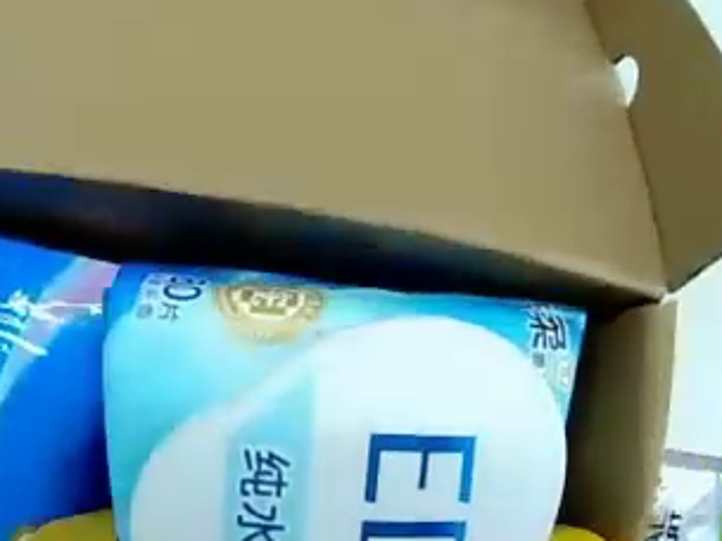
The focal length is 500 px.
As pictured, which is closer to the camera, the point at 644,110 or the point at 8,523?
the point at 8,523

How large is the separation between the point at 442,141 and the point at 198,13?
7.8 cm

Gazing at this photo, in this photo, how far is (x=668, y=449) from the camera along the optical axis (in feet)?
0.59

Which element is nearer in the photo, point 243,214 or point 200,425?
point 200,425

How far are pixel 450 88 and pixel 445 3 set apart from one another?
43 millimetres

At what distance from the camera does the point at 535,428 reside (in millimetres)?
75

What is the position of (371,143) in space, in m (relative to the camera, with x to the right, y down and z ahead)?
(0.003, -0.027, 0.106)

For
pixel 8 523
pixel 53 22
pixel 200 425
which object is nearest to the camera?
pixel 200 425

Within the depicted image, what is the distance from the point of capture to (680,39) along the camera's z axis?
0.10m

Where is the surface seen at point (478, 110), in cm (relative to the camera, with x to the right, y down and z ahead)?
(2.9, -3.9, 11.6)

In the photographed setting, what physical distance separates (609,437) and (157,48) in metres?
0.15

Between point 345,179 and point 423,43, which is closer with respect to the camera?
point 345,179

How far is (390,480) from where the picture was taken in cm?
7.0

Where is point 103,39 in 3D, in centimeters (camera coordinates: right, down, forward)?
(-6.9, -6.6, 11.4)

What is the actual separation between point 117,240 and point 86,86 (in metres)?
0.04

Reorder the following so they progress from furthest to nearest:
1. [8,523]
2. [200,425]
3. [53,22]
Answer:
1. [53,22]
2. [8,523]
3. [200,425]

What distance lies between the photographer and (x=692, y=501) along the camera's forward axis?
17.4cm

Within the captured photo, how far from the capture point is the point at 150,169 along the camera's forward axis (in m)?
0.10

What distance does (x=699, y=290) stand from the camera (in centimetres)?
20.1

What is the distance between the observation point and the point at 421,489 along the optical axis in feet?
0.23

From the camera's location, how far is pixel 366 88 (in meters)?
0.11

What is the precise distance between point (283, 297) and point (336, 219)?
22 mm
